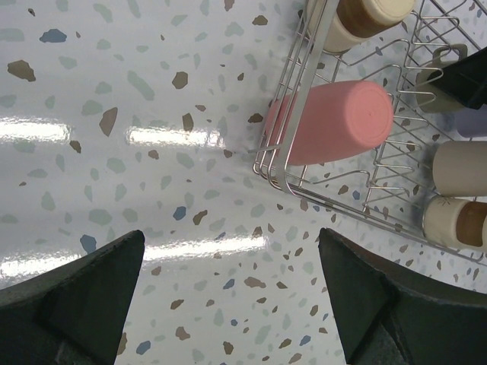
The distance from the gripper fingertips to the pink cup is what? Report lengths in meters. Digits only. 0.134
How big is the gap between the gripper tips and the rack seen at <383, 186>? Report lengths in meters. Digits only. 0.354
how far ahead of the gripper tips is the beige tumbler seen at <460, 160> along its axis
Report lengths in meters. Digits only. 0.214
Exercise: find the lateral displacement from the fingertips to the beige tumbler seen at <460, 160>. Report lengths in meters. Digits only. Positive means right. 0.304
